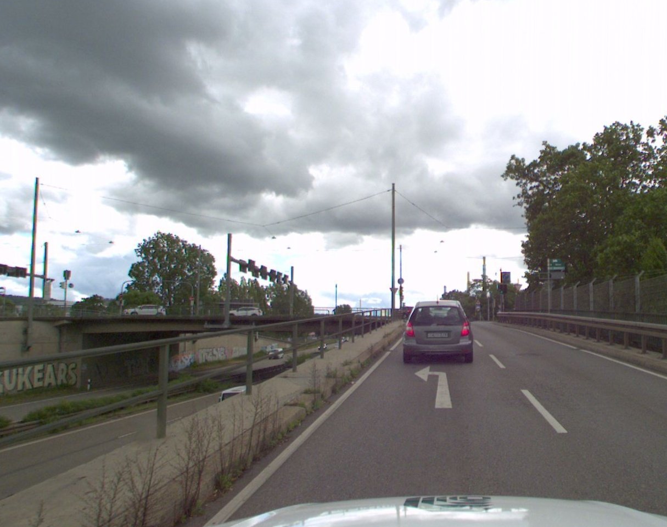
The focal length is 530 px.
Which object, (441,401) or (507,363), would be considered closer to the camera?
(441,401)

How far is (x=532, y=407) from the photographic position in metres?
7.06

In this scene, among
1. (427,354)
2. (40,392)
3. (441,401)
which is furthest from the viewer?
(40,392)

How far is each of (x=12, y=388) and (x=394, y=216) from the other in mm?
33938

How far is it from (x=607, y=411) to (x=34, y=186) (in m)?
53.8

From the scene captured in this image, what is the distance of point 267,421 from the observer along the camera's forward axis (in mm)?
5470

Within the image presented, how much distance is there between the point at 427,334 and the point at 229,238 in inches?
1682

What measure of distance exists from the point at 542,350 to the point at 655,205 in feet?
47.5

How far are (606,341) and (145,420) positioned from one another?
83.6 feet

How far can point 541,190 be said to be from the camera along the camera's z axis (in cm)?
3924

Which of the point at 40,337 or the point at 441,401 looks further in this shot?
the point at 40,337

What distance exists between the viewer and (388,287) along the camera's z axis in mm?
48600

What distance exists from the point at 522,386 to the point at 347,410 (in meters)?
3.49

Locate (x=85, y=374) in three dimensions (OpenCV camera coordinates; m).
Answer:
(-23.01, 10.85, 57.14)

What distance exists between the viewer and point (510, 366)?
11.7 meters

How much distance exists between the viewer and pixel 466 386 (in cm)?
909

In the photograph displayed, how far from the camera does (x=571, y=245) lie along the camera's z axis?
95.6ft

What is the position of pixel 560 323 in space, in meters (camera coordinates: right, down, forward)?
(9.97, 2.56, 21.66)

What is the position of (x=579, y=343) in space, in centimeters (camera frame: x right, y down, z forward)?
(831, 263, 1646)

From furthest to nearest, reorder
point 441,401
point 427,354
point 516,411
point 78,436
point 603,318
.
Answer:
point 78,436
point 603,318
point 427,354
point 441,401
point 516,411

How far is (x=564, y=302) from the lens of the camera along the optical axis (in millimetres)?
24781

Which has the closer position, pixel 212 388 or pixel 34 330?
pixel 212 388

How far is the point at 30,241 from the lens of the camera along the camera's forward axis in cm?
5088
